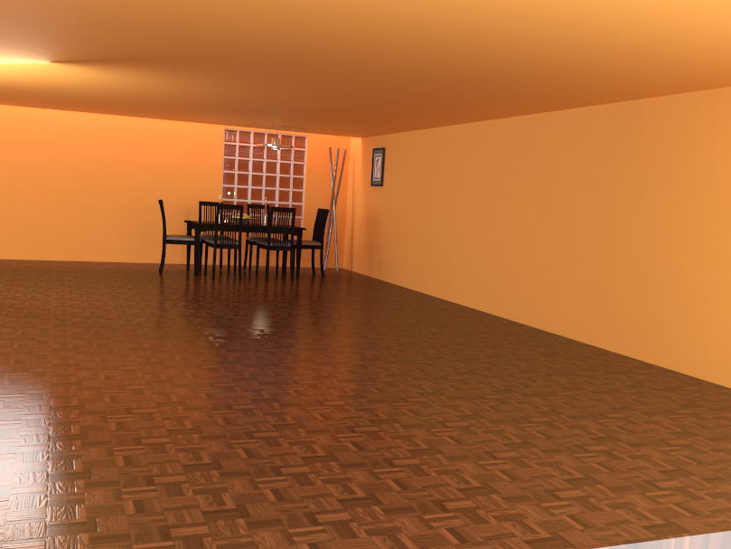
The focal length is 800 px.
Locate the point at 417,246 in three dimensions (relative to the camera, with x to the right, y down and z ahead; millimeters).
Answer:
(554, -300, 8594)

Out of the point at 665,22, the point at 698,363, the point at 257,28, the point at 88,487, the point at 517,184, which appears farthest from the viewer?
the point at 517,184

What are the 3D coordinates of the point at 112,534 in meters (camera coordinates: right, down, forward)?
(-0.69, 0.70, 2.18)

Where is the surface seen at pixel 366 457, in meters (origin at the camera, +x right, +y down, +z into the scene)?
(0.00, 0.67, 2.95)

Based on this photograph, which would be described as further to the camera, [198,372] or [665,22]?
[198,372]

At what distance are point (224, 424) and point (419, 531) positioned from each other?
1211 mm

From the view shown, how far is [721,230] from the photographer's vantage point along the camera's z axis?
4609 millimetres

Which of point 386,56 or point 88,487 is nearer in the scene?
point 88,487

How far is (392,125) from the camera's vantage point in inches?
325

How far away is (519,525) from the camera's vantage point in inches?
93.7

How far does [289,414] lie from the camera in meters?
3.46

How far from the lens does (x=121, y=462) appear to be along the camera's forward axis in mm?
2749

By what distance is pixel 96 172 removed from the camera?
960cm

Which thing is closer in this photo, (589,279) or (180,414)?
(180,414)

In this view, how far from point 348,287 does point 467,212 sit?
1.70m

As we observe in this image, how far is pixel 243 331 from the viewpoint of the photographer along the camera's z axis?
5.47 meters

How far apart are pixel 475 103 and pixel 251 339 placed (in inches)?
98.2

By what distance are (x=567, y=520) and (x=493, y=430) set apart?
37.3 inches

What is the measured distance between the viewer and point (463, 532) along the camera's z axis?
7.59 feet

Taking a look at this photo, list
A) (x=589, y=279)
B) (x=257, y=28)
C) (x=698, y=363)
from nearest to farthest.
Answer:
(x=257, y=28)
(x=698, y=363)
(x=589, y=279)

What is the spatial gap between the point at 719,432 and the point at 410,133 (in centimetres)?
584

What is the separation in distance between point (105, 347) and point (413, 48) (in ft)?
7.94

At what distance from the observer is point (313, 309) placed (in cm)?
671
